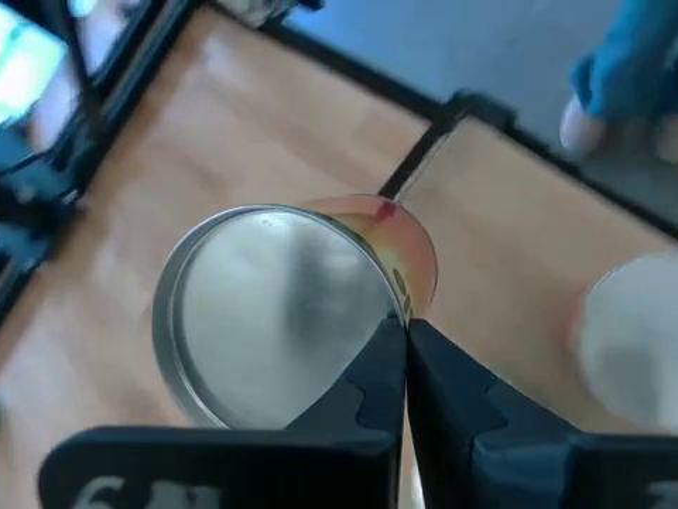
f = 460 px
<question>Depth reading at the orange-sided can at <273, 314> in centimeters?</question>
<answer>approximately 12.1 cm</answer>
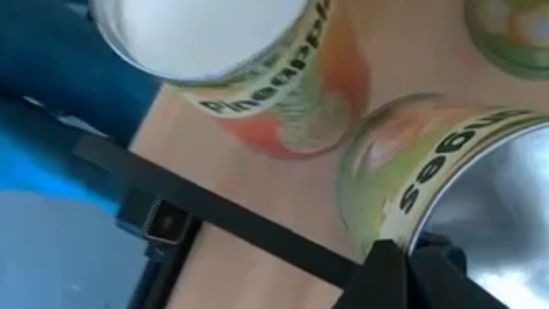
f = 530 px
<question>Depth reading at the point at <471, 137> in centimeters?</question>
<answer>approximately 10.8 cm</answer>
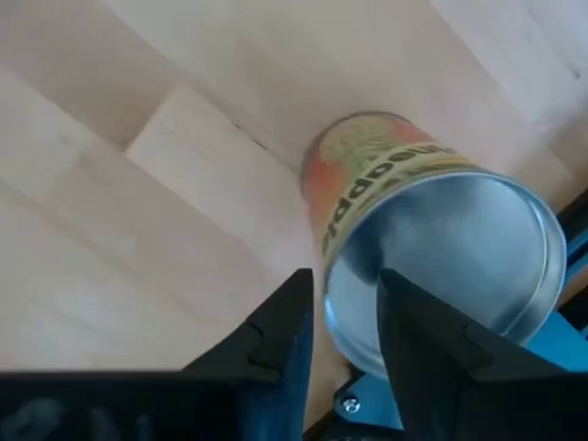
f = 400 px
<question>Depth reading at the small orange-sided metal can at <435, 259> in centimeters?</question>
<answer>approximately 11.8 cm</answer>
